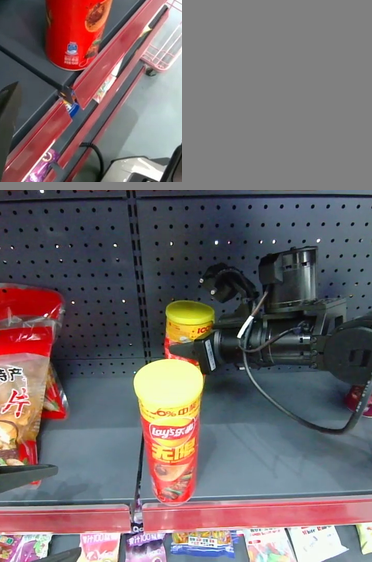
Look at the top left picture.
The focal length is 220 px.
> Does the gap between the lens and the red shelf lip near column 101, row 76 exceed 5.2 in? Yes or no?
yes
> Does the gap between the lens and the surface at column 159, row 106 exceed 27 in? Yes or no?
yes
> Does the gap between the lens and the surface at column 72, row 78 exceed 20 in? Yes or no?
no
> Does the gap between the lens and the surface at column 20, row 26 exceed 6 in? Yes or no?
yes
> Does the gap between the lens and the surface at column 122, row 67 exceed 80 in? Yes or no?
no
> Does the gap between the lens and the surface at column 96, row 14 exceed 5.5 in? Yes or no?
yes
